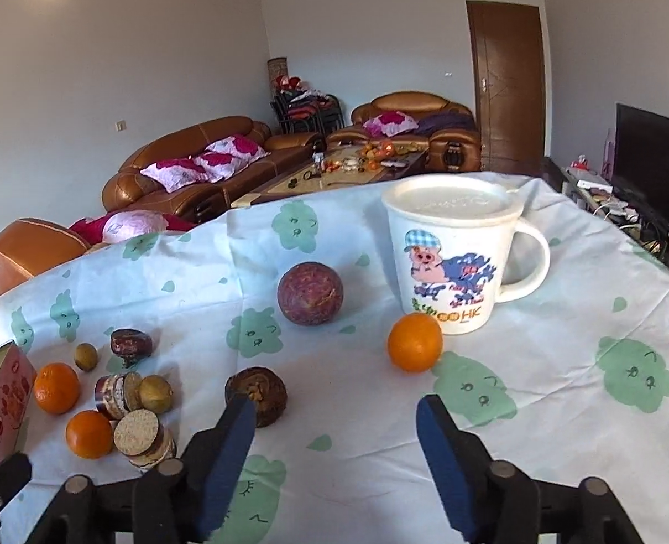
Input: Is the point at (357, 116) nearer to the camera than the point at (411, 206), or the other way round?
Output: The point at (411, 206)
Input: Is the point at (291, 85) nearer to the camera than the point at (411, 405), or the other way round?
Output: The point at (411, 405)
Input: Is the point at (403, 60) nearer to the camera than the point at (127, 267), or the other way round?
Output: The point at (127, 267)
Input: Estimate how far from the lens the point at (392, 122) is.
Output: Roughly 3.24m
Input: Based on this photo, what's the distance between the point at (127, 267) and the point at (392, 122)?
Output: Roughly 3.41m
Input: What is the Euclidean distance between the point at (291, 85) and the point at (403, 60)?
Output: Roughly 1.40m
